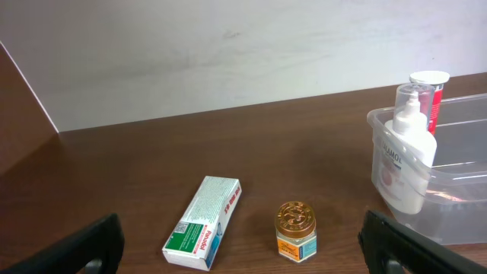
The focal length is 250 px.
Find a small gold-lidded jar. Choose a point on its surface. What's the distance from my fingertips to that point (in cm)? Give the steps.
Where the fingertips would meet: at (242, 225), depth: about 9.5 cm
Small gold-lidded jar: at (294, 216), depth: about 24.1 cm
Ahead = object depth - fingertip depth = 24.1 - 9.5 = 14.6 cm
Right of the fingertips: about 5.0 cm
Down from the fingertips: about 4.3 cm
Distance = sqrt(ahead^2 + right^2 + down^2) = sqrt(14.6^2 + 5.0^2 + 4.3^2) = 16.0 cm
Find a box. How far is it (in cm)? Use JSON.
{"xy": [190, 248], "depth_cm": 25.1}
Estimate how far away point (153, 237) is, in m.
0.310
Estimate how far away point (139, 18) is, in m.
0.534
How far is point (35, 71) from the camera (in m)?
0.596
